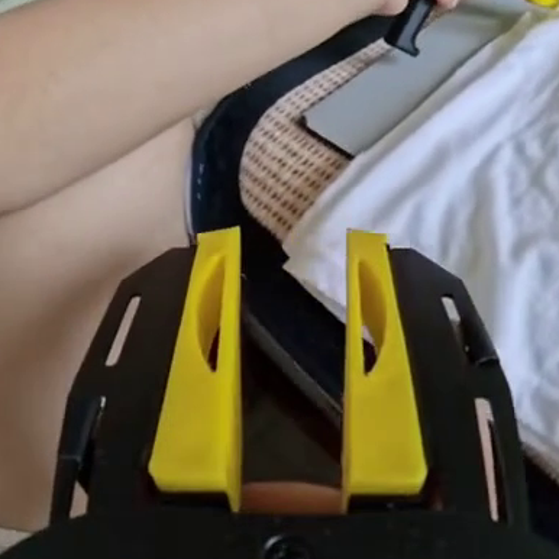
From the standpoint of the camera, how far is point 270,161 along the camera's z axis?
0.39 metres

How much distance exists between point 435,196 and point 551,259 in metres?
0.10

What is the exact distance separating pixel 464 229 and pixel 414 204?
0.04 metres

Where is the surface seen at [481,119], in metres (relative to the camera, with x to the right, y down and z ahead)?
(0.185, -0.143, 0.326)

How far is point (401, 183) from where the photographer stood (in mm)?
308

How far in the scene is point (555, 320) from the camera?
25.6 cm

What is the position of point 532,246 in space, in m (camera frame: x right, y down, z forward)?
(0.193, -0.022, 0.277)

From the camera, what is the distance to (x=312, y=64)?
1.389 ft

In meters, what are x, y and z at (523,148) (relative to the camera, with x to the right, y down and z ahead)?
(0.217, -0.112, 0.311)

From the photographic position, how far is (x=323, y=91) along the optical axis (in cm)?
40.0

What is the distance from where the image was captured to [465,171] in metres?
0.31

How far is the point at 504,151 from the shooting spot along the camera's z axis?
312 millimetres

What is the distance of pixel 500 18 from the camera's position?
1.340ft

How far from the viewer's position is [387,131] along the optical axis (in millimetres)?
346
